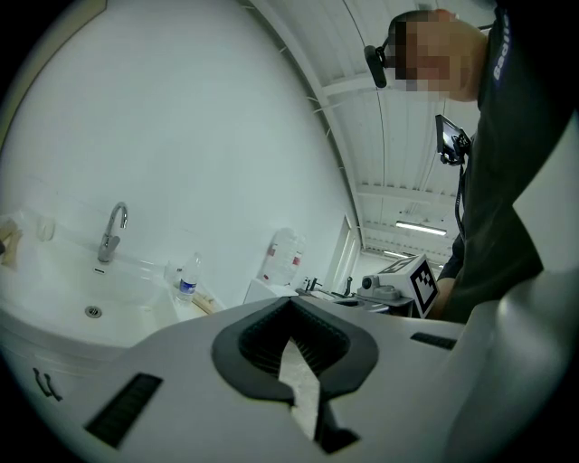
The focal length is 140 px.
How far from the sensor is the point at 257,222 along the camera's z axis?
0.984 m

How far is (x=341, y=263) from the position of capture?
12.487ft

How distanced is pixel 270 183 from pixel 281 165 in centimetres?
19.5

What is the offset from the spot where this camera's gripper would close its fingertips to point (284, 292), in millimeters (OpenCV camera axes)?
(-46, 402, 855)

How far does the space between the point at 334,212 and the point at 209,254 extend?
78.31 inches

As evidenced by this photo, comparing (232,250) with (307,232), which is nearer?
(232,250)

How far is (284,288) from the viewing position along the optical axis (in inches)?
40.96

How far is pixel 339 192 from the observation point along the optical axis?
7.544 ft

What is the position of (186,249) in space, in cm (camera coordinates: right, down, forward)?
(-54.4, 9.3, 62.0)

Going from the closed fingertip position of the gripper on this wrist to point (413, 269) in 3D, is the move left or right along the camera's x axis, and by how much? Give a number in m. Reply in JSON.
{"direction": "right", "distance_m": 0.152}

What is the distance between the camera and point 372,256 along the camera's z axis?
4504mm

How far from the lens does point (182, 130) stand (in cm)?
46.5

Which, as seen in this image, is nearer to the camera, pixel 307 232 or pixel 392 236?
pixel 307 232

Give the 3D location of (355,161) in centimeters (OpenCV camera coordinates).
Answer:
(115.0, -122.0, 207.8)

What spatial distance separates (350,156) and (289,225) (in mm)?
1749

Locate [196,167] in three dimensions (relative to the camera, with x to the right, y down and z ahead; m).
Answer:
(-0.473, -0.327, 0.580)

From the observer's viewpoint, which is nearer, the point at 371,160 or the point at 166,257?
the point at 166,257

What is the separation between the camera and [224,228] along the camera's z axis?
0.785 metres

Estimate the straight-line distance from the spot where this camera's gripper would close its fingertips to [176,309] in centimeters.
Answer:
53.2

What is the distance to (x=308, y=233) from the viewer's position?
163.5 cm

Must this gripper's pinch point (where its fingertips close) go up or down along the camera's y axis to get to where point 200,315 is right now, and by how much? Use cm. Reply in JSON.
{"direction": "down", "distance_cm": 26.0}

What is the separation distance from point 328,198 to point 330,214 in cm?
28.3

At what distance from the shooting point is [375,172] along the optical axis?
6.876 feet

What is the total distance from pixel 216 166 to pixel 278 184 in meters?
0.518

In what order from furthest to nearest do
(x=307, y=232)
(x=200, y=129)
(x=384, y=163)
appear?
(x=384, y=163) → (x=307, y=232) → (x=200, y=129)

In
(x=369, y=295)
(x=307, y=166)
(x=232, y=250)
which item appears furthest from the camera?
(x=307, y=166)

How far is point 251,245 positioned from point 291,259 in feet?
1.063
